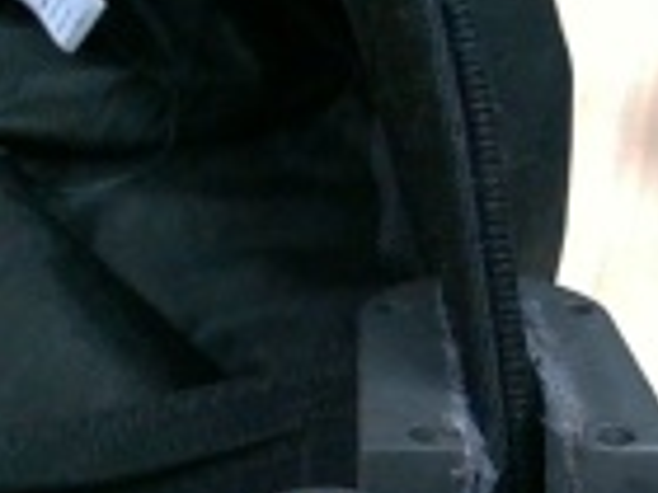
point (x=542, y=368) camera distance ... 3.6 in
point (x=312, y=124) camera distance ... 11.1 in
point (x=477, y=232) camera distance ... 3.4 in
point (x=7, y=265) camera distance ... 10.0 in
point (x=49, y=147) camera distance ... 10.7 in
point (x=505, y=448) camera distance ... 3.3 in
